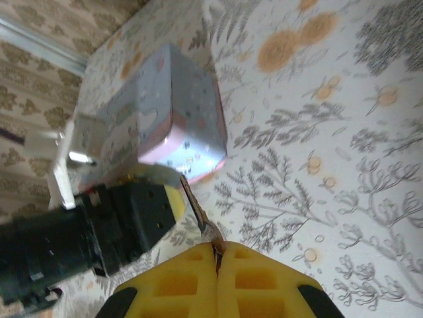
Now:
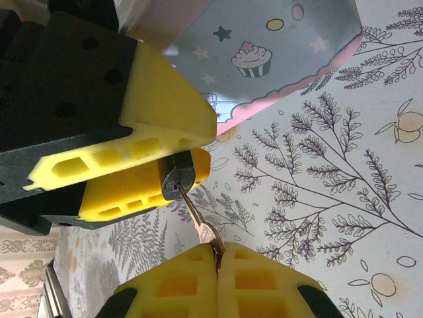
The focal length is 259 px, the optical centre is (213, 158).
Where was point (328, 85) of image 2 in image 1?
[271, 143]
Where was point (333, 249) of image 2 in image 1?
[282, 241]
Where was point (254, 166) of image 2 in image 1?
[229, 196]
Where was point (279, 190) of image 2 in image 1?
[247, 210]
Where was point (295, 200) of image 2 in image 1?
[257, 215]
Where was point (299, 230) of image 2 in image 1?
[262, 234]
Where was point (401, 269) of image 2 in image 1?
[317, 243]
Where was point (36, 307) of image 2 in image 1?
out of view
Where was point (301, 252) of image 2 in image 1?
[263, 248]
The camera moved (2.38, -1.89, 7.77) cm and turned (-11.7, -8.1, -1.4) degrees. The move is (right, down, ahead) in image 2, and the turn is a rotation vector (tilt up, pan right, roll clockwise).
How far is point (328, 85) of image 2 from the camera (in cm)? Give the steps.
Match in image 1: (271, 143)
Lens distortion: small
With the camera's turn undone = (271, 143) rotated by (11.7, 8.1, 1.4) degrees = (315, 89)
Parallax in x = 315 − 328 = -13 px
Pixels from centre = 315 − 213 = 102 px
Depth = (focal length × move right − pixels from centre × move ahead) ÷ parallax = (259 × 2.38 − 102 × 7.77) ÷ (-13) = (616.42 − 792.54) ÷ (-13) = -176.12 ÷ (-13) = 13.5 cm
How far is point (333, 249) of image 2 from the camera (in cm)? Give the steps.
Match in image 1: (282, 241)
Lens distortion: small
With the camera's turn undone = (282, 241) rotated by (11.7, 8.1, 1.4) degrees = (318, 190)
Parallax in y = 190 − 249 = -59 px
Pixels from centre = 190 − 158 = 32 px
Depth = (focal length × move down − pixels from centre × move ahead) ÷ parallax = (259 × (-1.89) − 32 × 7.77) ÷ (-59) = (-489.51 − 248.64) ÷ (-59) = -738.15 ÷ (-59) = 12.5 cm
